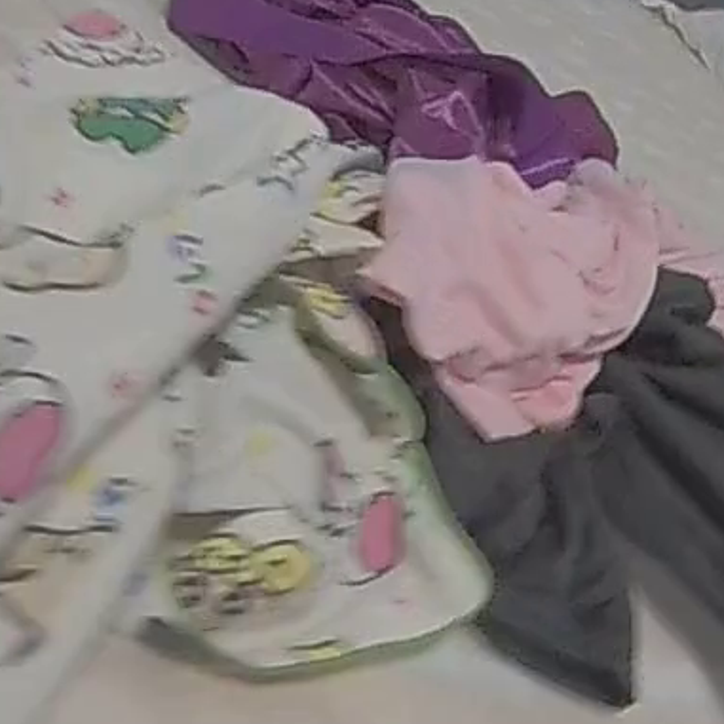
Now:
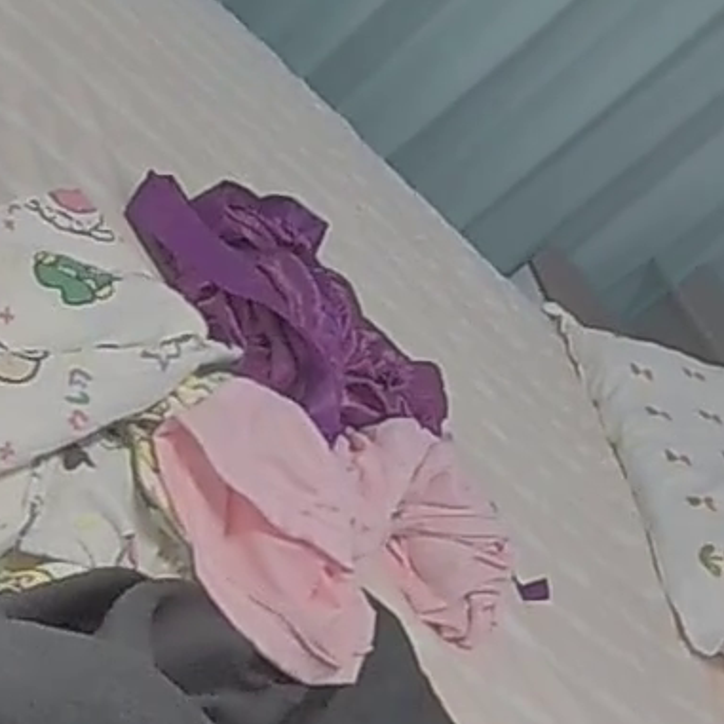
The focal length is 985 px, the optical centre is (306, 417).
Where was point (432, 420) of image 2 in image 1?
[609, 155]
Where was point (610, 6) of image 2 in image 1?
out of view
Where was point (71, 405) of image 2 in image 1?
[186, 287]
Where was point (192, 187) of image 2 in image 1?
out of view
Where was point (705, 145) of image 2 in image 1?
out of view
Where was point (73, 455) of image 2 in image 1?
[211, 353]
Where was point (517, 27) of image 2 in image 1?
out of view
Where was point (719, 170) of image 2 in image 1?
out of view
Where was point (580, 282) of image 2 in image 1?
out of view
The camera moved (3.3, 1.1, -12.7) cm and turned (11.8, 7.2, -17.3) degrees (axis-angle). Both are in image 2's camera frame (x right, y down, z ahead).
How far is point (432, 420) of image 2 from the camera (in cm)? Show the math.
Same point in image 1: (609, 155)
Lens distortion: too large to triangulate
Depth ≈ 75.3 cm
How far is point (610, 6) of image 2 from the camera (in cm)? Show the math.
Same point in image 1: out of view, so can't triangulate
Depth ≈ 162.6 cm
